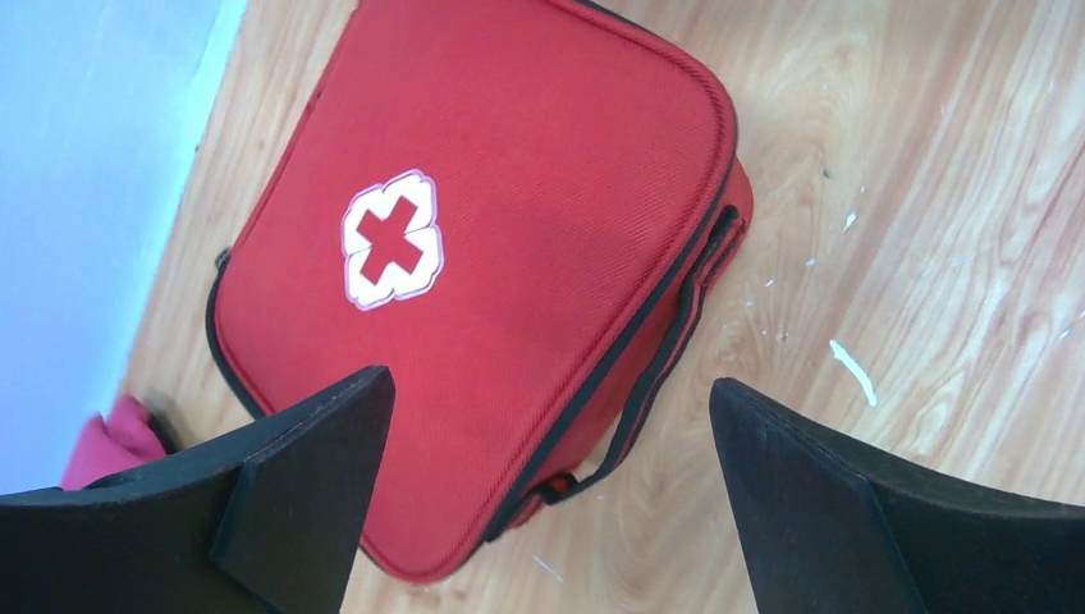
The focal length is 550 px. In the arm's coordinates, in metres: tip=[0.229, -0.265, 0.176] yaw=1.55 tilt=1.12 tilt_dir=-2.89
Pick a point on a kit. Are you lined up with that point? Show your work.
Kit: at (512, 230)
Spot straight below the gripper: (698, 398)
Error right in the image ≈ -0.046 m
Error up in the image ≈ 0.063 m
Image right, in the arm's axes = (cos(yaw), sin(yaw)) = (cos(1.55), sin(1.55)) = (0.021, 1.000)
Image up, in the arm's axes = (-sin(yaw), cos(yaw)) = (-1.000, 0.021)
Move = error right × image right + error up × image up = -0.046 × (0.021, 1.000) + 0.063 × (-1.000, 0.021) = (-0.064, -0.045) m
Target = tip + move = (0.229, -0.265) + (-0.064, -0.045) = (0.165, -0.310) m
Distance to move = √((-0.064)² + (-0.045)²) = 0.078 m
Lined up (within 0.02 m)? 0.078 ≥ 0.02, so no
